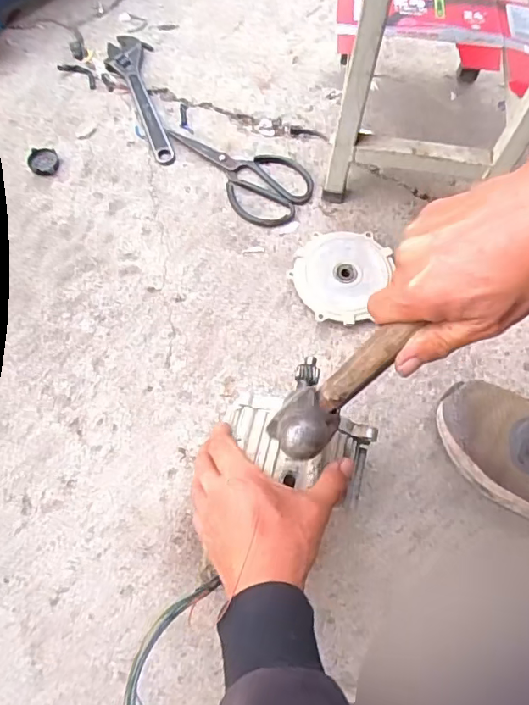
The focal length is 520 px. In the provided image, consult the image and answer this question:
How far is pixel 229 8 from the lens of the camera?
80.7 centimetres

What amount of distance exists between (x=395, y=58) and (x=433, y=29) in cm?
22.2

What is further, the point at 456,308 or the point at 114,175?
the point at 114,175

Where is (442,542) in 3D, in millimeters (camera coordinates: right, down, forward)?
(181, 193, 523)

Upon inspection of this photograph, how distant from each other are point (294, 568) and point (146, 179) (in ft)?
1.740

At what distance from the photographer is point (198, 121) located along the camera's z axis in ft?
2.360

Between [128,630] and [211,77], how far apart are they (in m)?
0.719

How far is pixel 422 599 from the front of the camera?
1.631 ft

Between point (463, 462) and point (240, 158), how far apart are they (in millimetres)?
472

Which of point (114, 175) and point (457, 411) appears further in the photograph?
point (114, 175)

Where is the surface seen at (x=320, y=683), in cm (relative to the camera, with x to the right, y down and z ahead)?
(3.1, 18.5, 28.7)

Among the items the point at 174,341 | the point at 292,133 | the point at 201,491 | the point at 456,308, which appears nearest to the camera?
the point at 456,308

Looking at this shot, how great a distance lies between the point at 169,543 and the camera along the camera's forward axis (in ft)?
1.681

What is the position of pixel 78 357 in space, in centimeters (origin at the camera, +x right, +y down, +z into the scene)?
(-21.1, 0.5, 58.5)

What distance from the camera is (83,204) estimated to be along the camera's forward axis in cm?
66.3

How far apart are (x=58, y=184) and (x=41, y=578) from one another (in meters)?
0.475

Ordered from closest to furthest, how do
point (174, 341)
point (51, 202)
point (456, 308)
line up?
1. point (456, 308)
2. point (174, 341)
3. point (51, 202)

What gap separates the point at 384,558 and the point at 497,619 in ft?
0.368

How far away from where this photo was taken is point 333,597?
49.8 cm

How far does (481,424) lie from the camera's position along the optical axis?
53.4 cm

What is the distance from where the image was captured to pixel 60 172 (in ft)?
2.228

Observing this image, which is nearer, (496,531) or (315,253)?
(496,531)

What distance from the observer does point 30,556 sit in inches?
19.79
